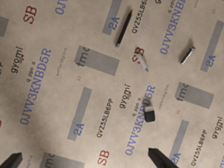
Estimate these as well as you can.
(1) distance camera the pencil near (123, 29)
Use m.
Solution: Maybe 0.406 m.
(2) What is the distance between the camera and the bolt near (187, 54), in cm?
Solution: 44.5 cm from the camera.
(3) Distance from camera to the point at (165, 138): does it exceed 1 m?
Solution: No
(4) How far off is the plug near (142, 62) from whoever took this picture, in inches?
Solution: I'd say 16.3 in.
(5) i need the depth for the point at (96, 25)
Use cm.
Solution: The point at (96, 25) sits about 39.9 cm away.
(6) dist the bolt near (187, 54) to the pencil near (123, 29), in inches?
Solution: Approximately 7.0 in.
